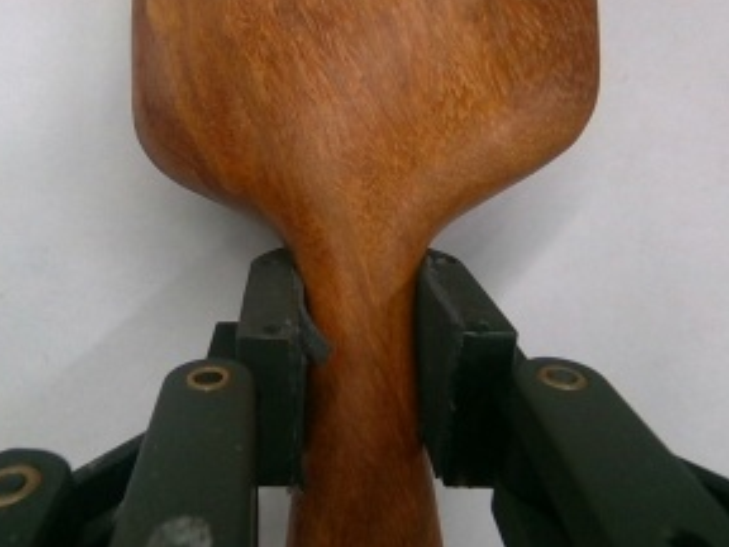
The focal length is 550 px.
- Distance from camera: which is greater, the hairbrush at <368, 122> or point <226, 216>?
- That's point <226, 216>.
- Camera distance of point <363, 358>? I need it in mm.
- It's roughly 82 mm from the lens.
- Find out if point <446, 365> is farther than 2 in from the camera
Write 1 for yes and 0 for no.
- 1
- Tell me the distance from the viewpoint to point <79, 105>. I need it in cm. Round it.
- 14 cm from the camera.
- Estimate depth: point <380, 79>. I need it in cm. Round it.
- Point <380, 79> sits about 9 cm away.
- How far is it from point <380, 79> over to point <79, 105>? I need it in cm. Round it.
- Close to 9 cm.
